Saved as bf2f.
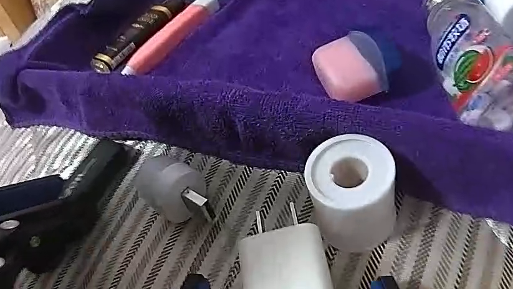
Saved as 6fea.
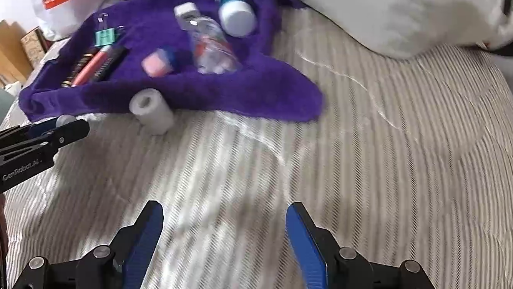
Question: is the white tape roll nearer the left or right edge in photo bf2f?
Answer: Right

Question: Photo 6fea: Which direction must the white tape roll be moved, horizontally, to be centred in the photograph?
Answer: Right

